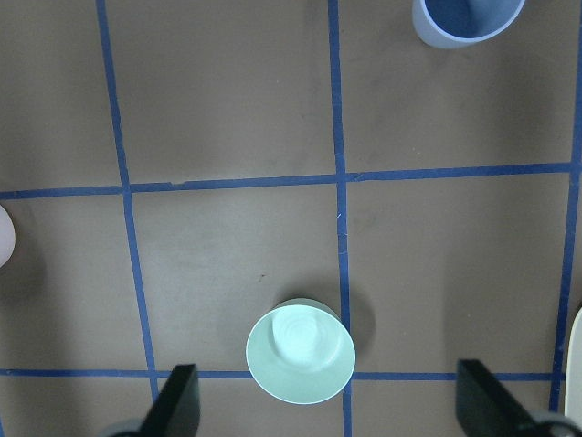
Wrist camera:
- Find the distance between the point at (330, 124) and the mint-green bowl at (301, 354).
A) 27 cm
B) 57 cm
- A
- Tell me how far into the scene the mint-green bowl at (301, 354) sits, measured from the camera.
A) 22 cm
B) 50 cm
C) 33 cm
- B
- What is the depth value of the point at (104, 15)?
A) 25 cm
B) 45 cm
C) 14 cm
- B
- I want to know how far the point at (183, 367) is from the camera.
A) 9 cm
B) 14 cm
C) 24 cm
- B
- Not the pixel distance, the real one: how far is the point at (216, 186) from the point at (183, 367)?
A) 34 cm
B) 58 cm
- A
- How far does the camera sit from the point at (336, 306)?
A) 49 cm
B) 73 cm
- A
- please estimate depth for the point at (412, 150)
A) 44 cm
B) 29 cm
- A
- Less than 100 cm between the lens and the point at (129, 248)?
A) Yes
B) No
- A
